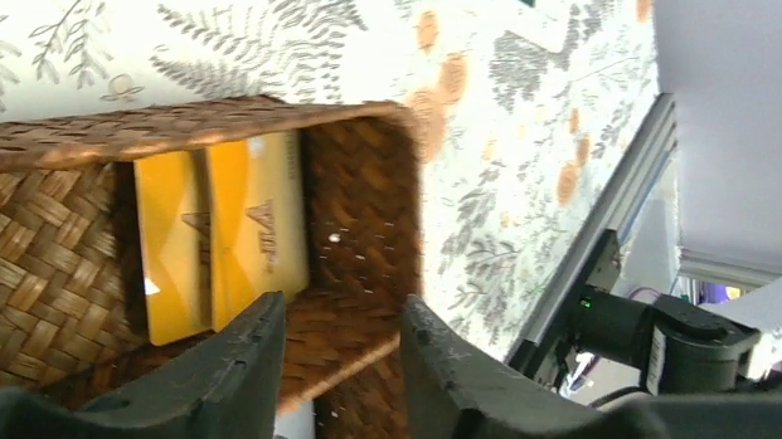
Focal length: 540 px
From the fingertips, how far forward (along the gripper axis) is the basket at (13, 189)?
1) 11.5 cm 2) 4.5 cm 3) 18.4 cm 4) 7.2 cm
2) 4.5 cm
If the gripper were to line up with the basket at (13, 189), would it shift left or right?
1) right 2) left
2) left
